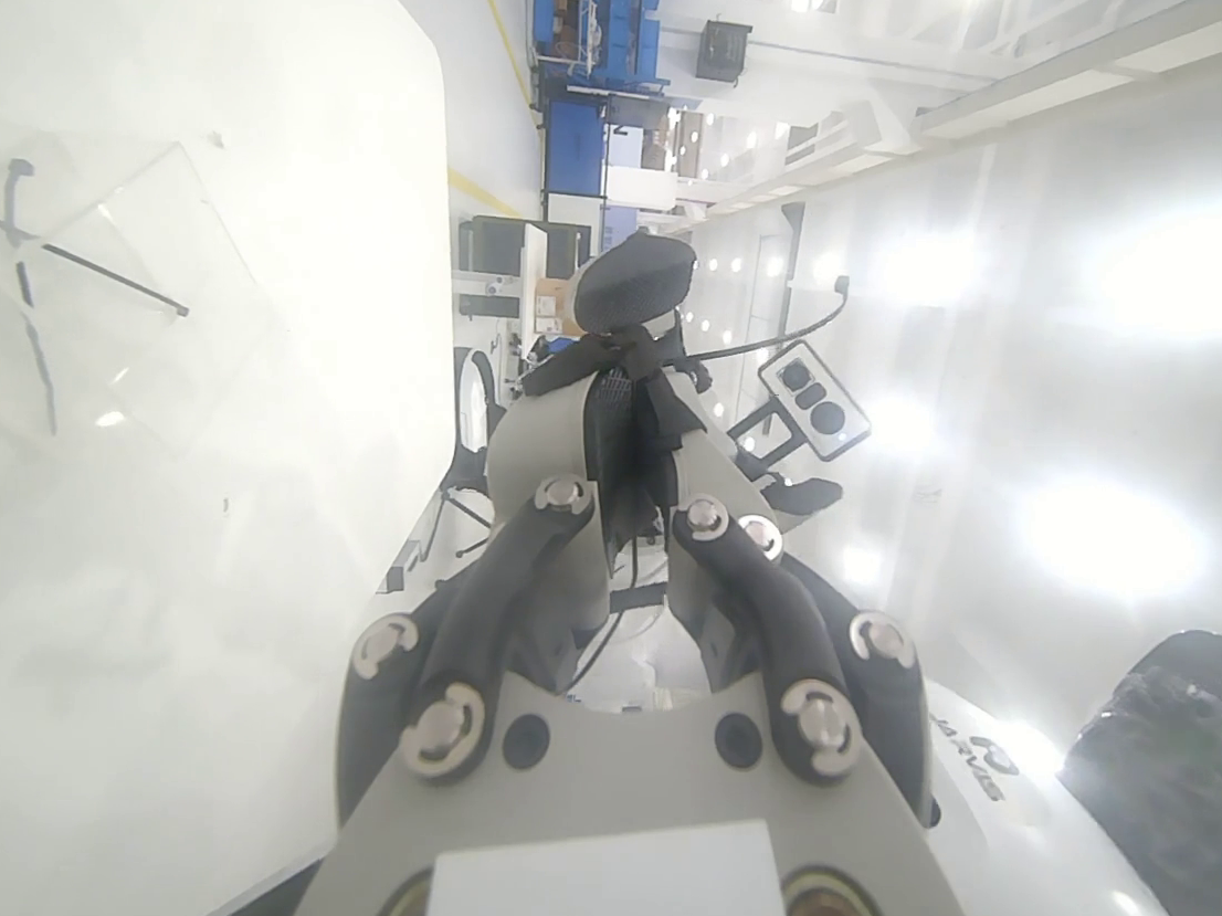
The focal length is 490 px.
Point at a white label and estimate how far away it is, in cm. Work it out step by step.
Location: (689, 902)
Edges: (430, 898), (781, 898)
Size in the image = 781 - 430 = 351 px
Actual size ≈ 3.5 cm
Depth = focal length × actual size / size in the image = 490 × 3.5 / 351 = 4.9 cm
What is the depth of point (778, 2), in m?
5.42
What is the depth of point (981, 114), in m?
4.26
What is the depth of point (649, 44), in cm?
510.1
